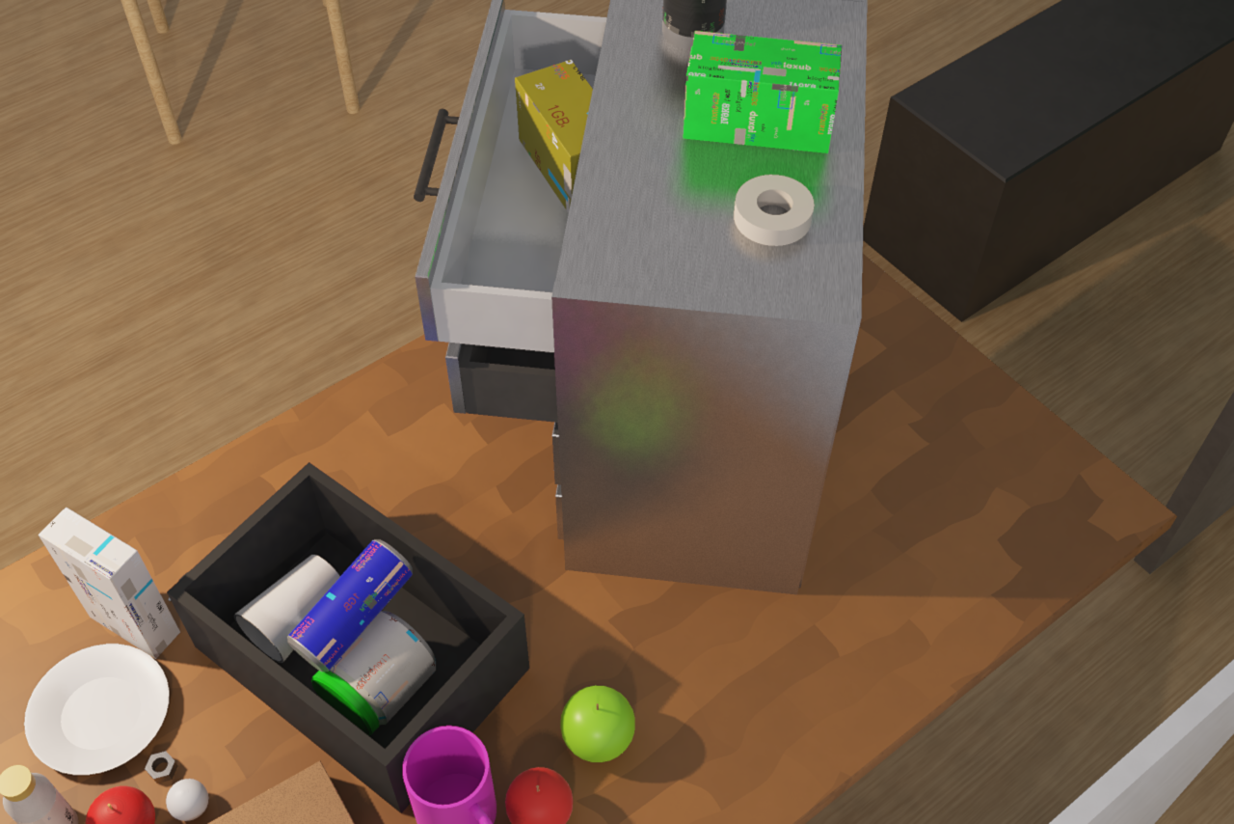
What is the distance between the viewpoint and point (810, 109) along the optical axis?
4.081 feet

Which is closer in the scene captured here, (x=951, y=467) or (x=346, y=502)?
(x=346, y=502)

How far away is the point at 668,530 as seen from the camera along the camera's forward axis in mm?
1451

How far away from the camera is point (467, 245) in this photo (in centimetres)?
134.0

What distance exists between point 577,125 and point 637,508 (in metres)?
0.389

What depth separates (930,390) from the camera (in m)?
1.697

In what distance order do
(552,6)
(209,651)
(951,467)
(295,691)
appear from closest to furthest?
(295,691)
(209,651)
(951,467)
(552,6)

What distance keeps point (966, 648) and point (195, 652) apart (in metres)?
0.827

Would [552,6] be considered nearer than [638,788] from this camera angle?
No

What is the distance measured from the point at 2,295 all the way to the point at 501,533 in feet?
5.159

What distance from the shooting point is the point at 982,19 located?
319.5cm

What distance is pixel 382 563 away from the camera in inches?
54.19

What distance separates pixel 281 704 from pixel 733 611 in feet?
1.597

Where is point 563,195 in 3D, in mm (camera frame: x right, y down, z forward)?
(-53, -215, 1377)

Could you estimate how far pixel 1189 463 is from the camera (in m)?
2.455

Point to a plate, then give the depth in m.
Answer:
(96,709), 1.436 m

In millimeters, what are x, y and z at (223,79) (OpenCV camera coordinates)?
(-870, -734, 3058)

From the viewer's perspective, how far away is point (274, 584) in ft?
4.806

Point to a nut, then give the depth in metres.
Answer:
(156, 762), 1.400 metres
